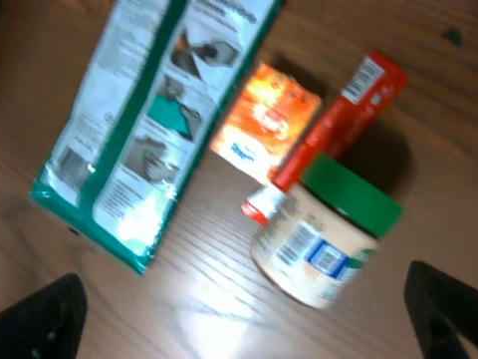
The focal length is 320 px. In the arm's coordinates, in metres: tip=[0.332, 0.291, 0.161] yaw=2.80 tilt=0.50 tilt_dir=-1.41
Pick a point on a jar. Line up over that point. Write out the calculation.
Jar: pixel (315, 245)
Where the gripper would land: (282, 235)
Gap right in the image ≈ 0.020 m
Gap up in the image ≈ -0.005 m
Image right, in the arm's axes = (cos(yaw), sin(yaw)) = (cos(2.80), sin(2.80)) = (-0.942, 0.335)
Image up, in the arm's axes = (-sin(yaw), cos(yaw)) = (-0.335, -0.942)
Move = gap right × image right + gap up × image up = 0.020 × (-0.942, 0.335) + (-0.005) × (-0.335, -0.942) = (-0.017, 0.011) m
Target = tip + move = (0.332, 0.291) + (-0.017, 0.011) = (0.315, 0.302) m
Distance to move = √((-0.017)² + 0.011²) = 0.02025 m
Lined up to begin with (within 0.02 m)? 0.02025 ≥ 0.02, so no
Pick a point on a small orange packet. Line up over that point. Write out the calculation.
Small orange packet: pixel (271, 116)
Where the gripper would land: (282, 235)
Gap right in the image ≈ -0.012 m
Gap up in the image ≈ 0.079 m
Image right, in the arm's axes = (cos(yaw), sin(yaw)) = (cos(2.80), sin(2.80)) = (-0.942, 0.335)
Image up, in the arm's axes = (-sin(yaw), cos(yaw)) = (-0.335, -0.942)
Move = gap right × image right + gap up × image up = -0.012 × (-0.942, 0.335) + 0.079 × (-0.335, -0.942) = (-0.015, -0.078) m
Target = tip + move = (0.332, 0.291) + (-0.015, -0.078) = (0.317, 0.213) m
Distance to move = √((-0.015)² + (-0.078)²) = 0.079 m
Lined up to begin with (within 0.02 m)? 0.079 ≥ 0.02, so no
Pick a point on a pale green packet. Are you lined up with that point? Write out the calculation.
Pale green packet: pixel (177, 46)
Where the gripper would land: (282, 235)
Gap right in the image ≈ -0.089 m
Gap up in the image ≈ 0.139 m
Image right, in the arm's axes = (cos(yaw), sin(yaw)) = (cos(2.80), sin(2.80)) = (-0.942, 0.335)
Image up, in the arm's axes = (-sin(yaw), cos(yaw)) = (-0.335, -0.942)
Move = gap right × image right + gap up × image up = -0.089 × (-0.942, 0.335) + 0.139 × (-0.335, -0.942) = (0.037, -0.161) m
Target = tip + move = (0.332, 0.291) + (0.037, -0.161) = (0.369, 0.130) m
Distance to move = √(0.037² + (-0.161)²) = 0.165 m
Lined up (within 0.02 m)? 0.165 ≥ 0.02, so no
